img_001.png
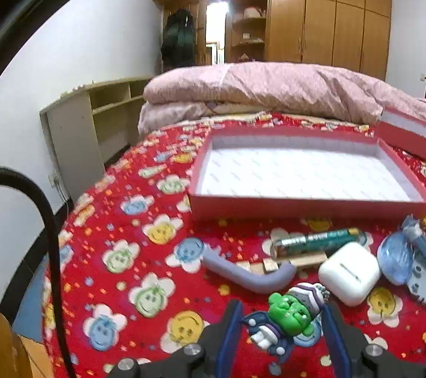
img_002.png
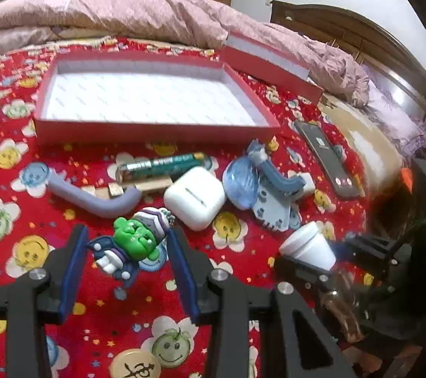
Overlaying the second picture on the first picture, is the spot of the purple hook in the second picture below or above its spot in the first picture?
Above.

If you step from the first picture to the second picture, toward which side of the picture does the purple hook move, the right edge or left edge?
Left edge.

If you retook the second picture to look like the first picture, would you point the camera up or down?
Up.

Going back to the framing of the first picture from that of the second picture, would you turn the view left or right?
Left.

